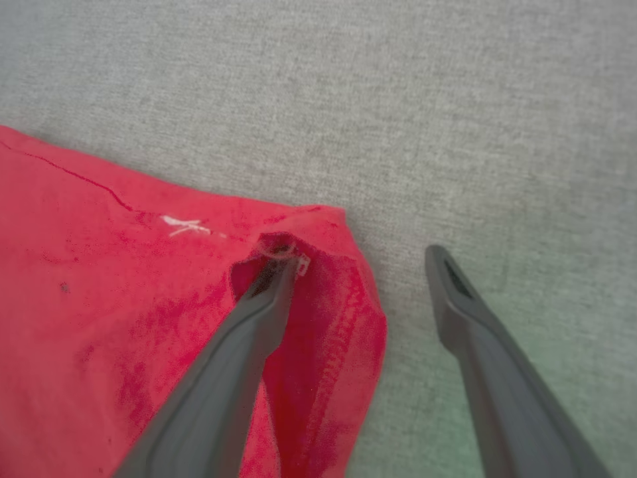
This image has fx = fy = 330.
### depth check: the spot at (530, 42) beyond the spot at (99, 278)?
No.

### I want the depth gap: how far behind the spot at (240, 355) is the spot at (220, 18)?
7.5 cm.

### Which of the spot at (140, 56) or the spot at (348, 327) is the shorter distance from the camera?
The spot at (348, 327).

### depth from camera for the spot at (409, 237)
10.5 cm.

